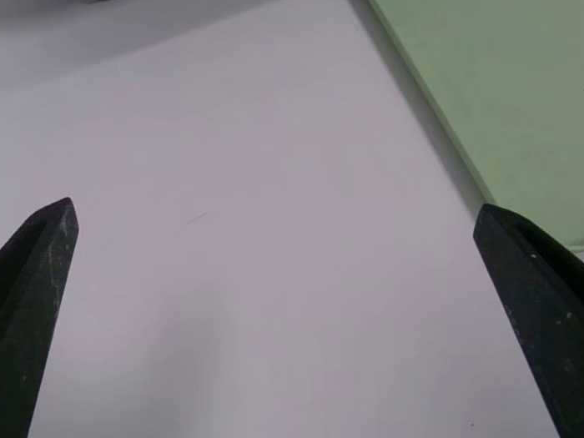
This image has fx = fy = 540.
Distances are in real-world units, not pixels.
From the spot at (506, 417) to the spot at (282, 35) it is 25.0 cm.
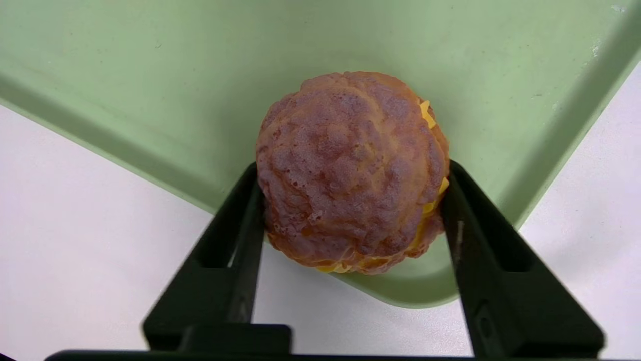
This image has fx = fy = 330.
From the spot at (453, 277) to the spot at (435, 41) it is 10.4 cm.
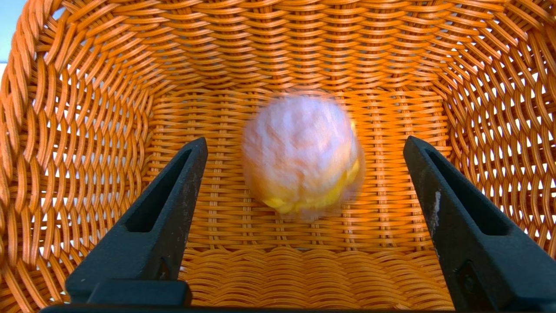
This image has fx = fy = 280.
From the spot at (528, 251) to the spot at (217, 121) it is 18.9 cm.
